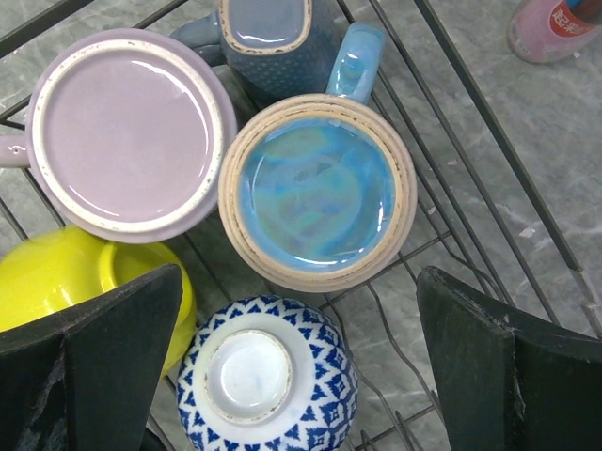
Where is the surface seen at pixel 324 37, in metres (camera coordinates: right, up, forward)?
(0.011, 0.089, 0.191)

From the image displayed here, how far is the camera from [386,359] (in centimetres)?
31.6

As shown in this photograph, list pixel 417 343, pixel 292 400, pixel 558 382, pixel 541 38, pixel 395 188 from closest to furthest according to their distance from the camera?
pixel 558 382 < pixel 395 188 < pixel 292 400 < pixel 541 38 < pixel 417 343

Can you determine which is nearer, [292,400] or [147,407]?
[147,407]

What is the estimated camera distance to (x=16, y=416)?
0.228ft

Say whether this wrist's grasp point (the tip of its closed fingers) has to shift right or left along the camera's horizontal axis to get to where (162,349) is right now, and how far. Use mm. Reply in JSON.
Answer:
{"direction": "left", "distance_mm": 44}

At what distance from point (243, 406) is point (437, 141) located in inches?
8.68

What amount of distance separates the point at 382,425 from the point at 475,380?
25.8cm

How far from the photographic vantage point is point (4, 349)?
2.92 inches

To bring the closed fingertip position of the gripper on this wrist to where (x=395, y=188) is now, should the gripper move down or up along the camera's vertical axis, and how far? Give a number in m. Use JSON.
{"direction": "up", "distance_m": 0.033}

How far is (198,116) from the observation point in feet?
0.636

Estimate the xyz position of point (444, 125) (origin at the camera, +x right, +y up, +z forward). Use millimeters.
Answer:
(85, 59, 238)

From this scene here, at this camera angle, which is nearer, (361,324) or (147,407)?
(147,407)

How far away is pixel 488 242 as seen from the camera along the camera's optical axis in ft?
0.996

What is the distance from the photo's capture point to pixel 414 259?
30.6 cm

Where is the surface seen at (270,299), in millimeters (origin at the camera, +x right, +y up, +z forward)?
(-19, -46, 258)

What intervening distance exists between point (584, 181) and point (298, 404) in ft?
0.857

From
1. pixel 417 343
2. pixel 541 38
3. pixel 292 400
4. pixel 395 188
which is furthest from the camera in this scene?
pixel 417 343

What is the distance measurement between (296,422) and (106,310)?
0.494ft

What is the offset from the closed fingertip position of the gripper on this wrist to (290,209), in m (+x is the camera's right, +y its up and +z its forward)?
(-0.003, 0.024, 0.021)

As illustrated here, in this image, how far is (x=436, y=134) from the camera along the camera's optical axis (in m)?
0.296

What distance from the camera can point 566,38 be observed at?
0.239 meters

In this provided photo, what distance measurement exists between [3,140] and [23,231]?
0.426ft

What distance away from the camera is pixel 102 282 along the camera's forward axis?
202 millimetres

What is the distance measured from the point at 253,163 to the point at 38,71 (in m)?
0.236

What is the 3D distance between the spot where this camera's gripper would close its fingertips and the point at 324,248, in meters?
0.026

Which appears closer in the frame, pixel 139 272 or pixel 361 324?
pixel 139 272
